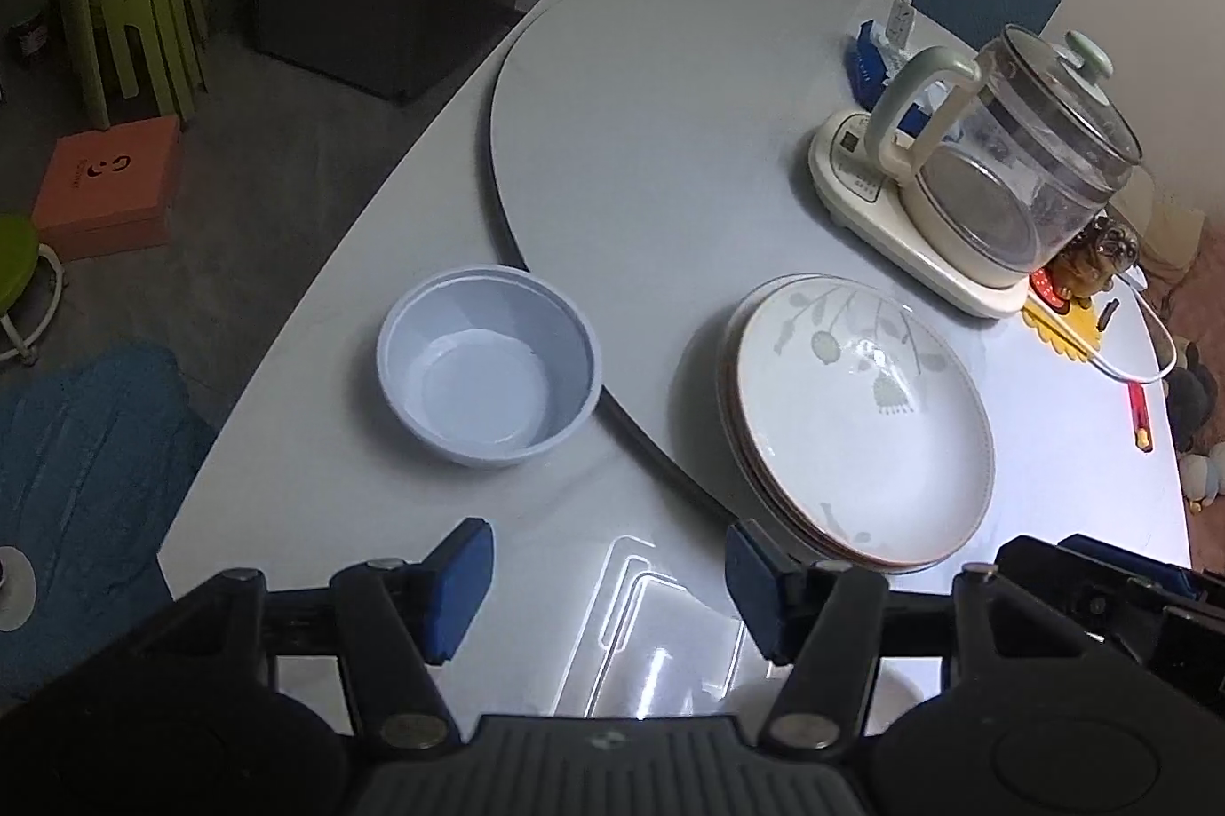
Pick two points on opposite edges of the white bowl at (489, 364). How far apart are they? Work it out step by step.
Physical size ≈ 11.8 cm
Opposite edges: (437, 275), (540, 453)
Size in pixels = √((540 − 437)² + (453 − 275)²) = 206 px
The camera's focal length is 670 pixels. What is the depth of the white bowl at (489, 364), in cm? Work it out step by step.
Depth = focal length × physical size ÷ size in pixels = 670 × 11.8 ÷ 206 = 38.4 cm
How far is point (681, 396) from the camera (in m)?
0.403
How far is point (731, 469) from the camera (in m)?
0.386
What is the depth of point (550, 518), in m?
0.362
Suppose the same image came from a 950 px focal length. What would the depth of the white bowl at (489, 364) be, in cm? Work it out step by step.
Depth = focal length × physical size ÷ size in pixels = 950 × 11.8 ÷ 206 = 54.4 cm
